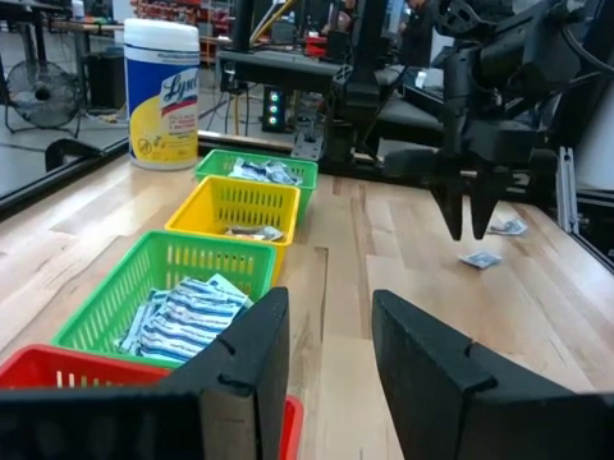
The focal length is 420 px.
### How far is pixel [299, 207] from where the picture was taken, in centimeters?
54.0

### How far is pixel [331, 251] from me, looking through this camera, in centimeters?
49.8

### What's the camera's distance to pixel [358, 382], in centimeters?
32.2

### Quick one: depth of pixel [250, 325], in centimeters?
8.1

